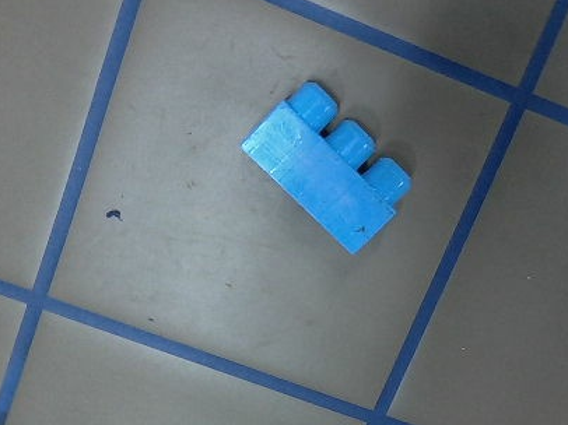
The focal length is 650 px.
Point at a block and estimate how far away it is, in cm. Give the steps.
Position in the image: (315, 167)
Edge pixels: (273, 110), (386, 222)
Size in pixels = sqrt((386 - 273)^2 + (222 - 110)^2) = 159 px
Actual size ≈ 9.5 cm
Distance = focal length * actual size / size in pixels = 650 * 9.5 / 159 = 38.8 cm
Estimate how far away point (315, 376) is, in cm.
44.8
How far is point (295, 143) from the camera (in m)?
0.381
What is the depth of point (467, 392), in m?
0.456
